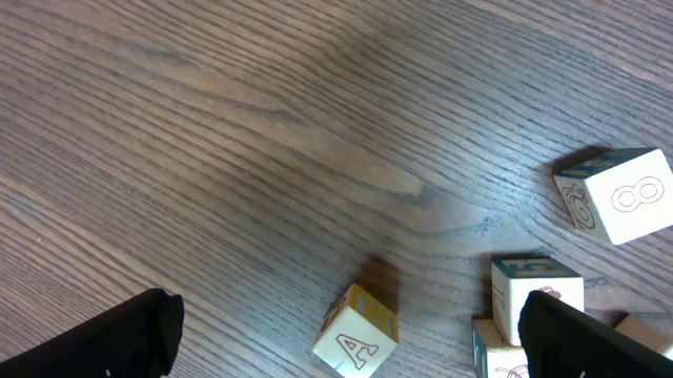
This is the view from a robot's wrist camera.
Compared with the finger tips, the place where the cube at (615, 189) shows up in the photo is higher.
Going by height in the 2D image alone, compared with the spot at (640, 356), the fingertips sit higher.
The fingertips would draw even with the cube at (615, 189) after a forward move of 5.3 centimetres.
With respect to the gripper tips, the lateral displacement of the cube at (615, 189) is 11.3 centimetres right.
